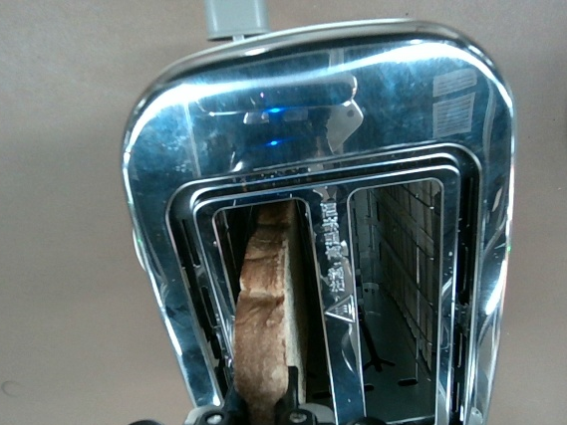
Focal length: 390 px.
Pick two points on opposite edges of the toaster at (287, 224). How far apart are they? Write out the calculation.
True span ≈ 15.5 cm
Opposite edges: (129, 206), (509, 251)
Span in the image = √((509 − 129)² + (251 − 206)²) = 383 px
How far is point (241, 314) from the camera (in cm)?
14.0
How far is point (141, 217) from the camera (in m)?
0.146
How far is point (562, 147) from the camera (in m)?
0.328
